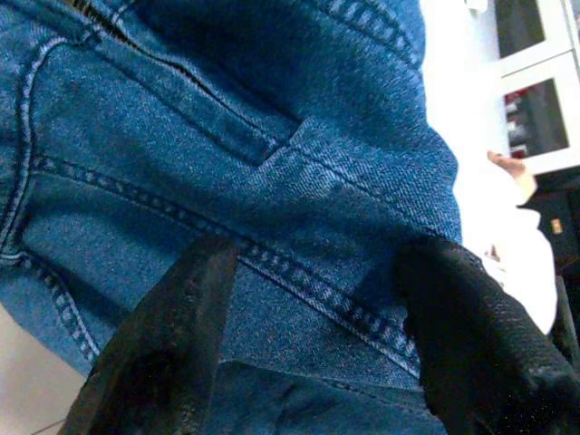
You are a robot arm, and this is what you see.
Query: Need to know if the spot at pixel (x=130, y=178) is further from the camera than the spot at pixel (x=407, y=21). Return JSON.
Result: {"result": true}
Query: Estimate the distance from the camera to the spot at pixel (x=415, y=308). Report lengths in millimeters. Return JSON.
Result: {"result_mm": 91}
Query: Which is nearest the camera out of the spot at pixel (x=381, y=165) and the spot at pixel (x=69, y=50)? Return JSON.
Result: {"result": "spot at pixel (x=381, y=165)"}
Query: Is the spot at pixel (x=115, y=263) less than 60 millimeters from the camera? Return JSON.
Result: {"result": false}
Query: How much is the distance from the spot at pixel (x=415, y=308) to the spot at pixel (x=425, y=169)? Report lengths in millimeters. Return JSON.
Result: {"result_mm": 38}
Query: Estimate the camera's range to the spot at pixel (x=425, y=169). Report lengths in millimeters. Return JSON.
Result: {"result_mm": 99}
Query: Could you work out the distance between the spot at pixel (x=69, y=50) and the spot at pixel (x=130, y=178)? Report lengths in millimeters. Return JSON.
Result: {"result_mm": 47}
